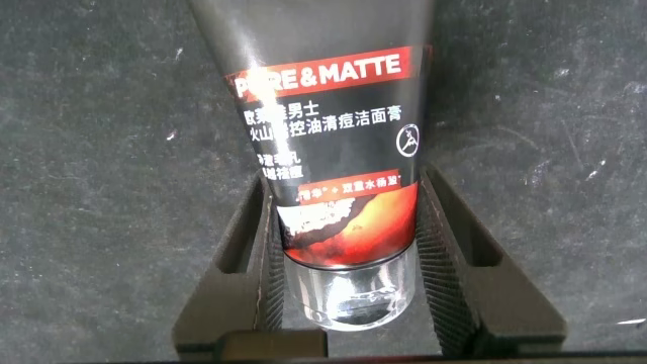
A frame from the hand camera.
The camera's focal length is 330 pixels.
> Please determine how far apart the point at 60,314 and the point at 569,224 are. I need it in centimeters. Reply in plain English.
~24.7 cm
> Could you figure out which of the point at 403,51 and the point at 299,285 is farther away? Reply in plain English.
The point at 299,285 is more distant.
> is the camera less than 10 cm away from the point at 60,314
no
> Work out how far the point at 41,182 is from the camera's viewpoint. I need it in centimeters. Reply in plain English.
I'd say 12.0 cm.
